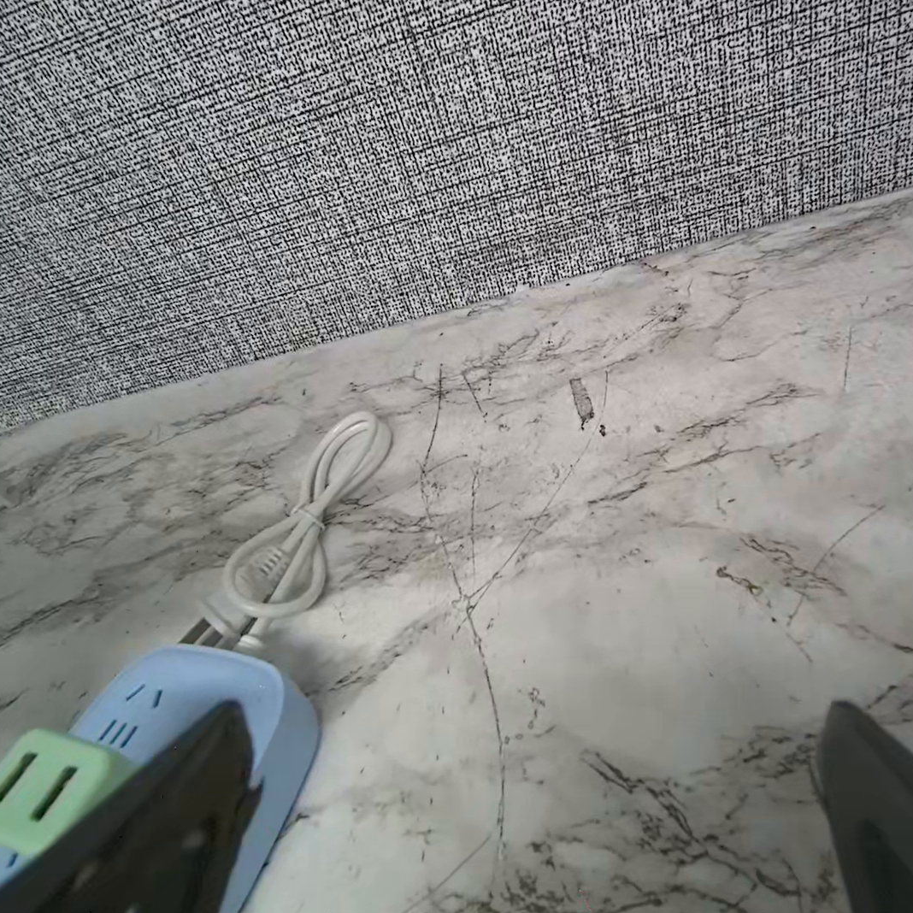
**Lateral shift needed to align the end effector with the green plug at pixel x=59, y=773? A rough figure will do. Reply in plain English.**
I'd say 13 centimetres left.

**End effector frame, image vertical: up or down toward the green plug at pixel x=59, y=773? Reply in plain English.**
Down, in the camera frame.

**what's the forward distance to the green plug at pixel x=59, y=773 from the fingertips along the gripper's axis
A rough figure will do. Reply in plain English.**
That'd be 4 centimetres.

